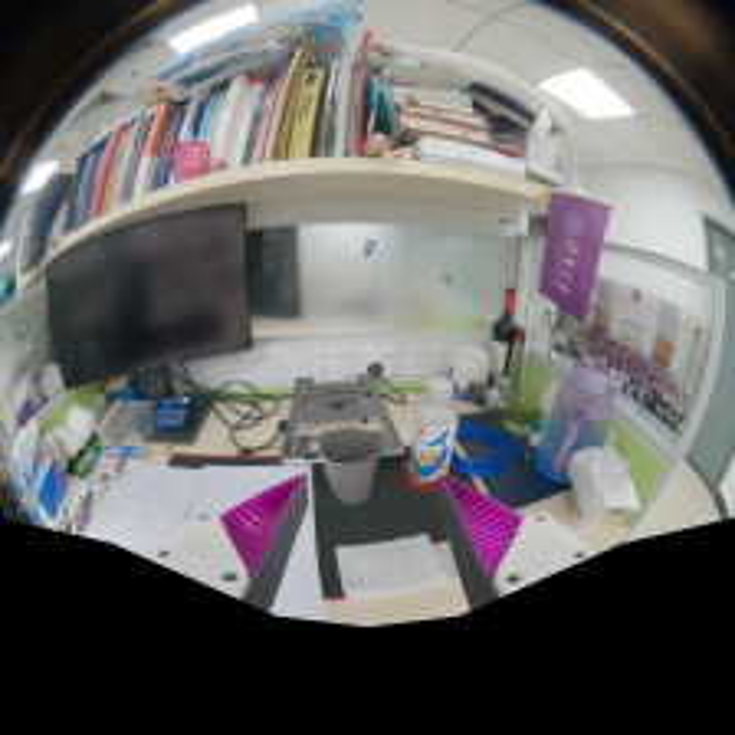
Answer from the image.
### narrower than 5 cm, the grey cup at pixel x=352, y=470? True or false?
False.

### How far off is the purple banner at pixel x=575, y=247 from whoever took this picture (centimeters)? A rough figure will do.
About 31 cm.

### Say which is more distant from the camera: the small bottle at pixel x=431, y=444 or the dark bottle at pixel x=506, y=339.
The dark bottle.

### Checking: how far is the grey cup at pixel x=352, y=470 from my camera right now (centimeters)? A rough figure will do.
About 36 cm.

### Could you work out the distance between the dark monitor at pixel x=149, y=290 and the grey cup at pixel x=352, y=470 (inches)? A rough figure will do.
About 21 in.

